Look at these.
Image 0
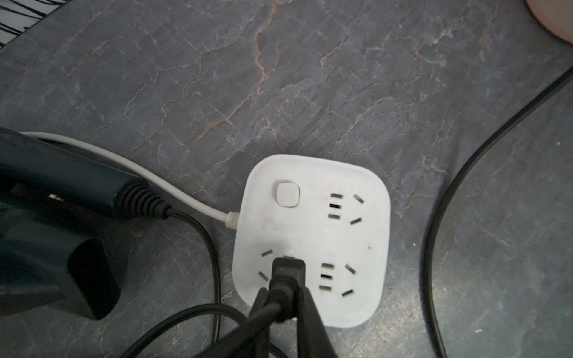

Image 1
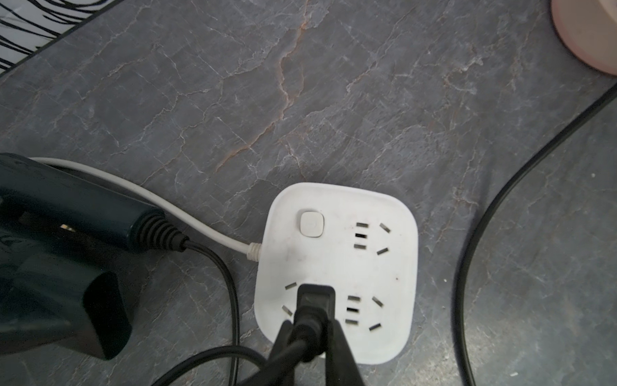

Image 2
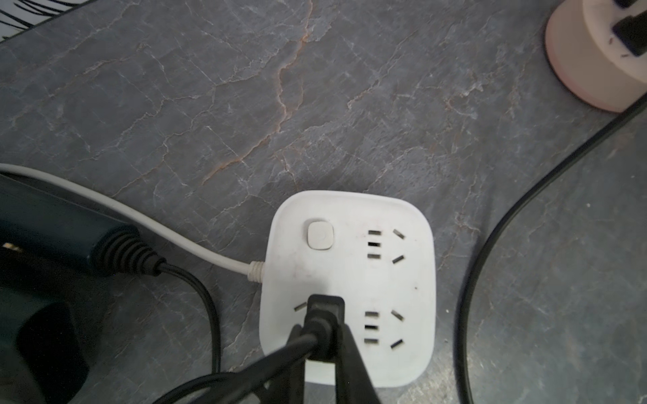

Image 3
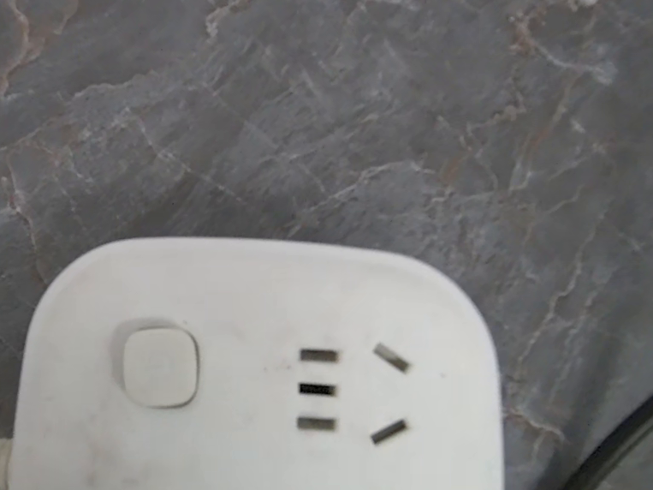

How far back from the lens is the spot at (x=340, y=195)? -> ~0.157 m.
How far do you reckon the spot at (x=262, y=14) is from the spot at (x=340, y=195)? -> ~0.051 m.
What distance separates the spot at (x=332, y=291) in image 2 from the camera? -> ~0.124 m.
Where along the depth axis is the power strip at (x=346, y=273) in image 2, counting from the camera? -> ~0.126 m.
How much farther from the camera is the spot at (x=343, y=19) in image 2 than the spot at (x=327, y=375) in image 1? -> 0.108 m.
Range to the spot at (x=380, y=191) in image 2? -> ~0.168 m.
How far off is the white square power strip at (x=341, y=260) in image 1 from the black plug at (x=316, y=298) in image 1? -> ~0.042 m.
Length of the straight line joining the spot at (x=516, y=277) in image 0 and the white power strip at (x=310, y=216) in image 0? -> ~0.165 m.
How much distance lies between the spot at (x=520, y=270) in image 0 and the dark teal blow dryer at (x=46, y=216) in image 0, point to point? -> ~0.332 m.
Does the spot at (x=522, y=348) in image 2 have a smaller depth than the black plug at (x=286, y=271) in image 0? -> No.
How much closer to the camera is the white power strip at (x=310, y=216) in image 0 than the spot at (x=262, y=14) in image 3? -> 0.033 m.
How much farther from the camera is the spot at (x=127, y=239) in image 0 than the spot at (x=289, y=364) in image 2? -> 0.096 m.
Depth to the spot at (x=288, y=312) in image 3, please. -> ~0.117 m.
